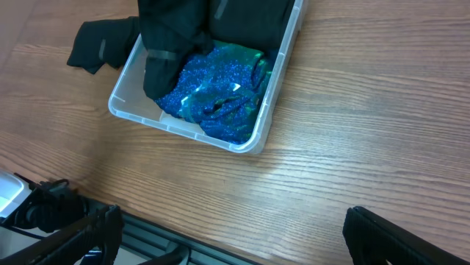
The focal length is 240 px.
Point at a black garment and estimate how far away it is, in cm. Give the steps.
Location: (106, 37)
Edges: (93, 74), (112, 19)
Size in pixels = sqrt((112 - 93)**2 + (74 - 19)**2) = 58 px
True size ~ 15.4 cm
Depth = focal length * true size / size in pixels = 240 * 15.4 / 58 = 63.7 cm
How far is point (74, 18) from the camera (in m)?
0.742
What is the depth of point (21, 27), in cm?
81.6
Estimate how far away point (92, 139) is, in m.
0.580
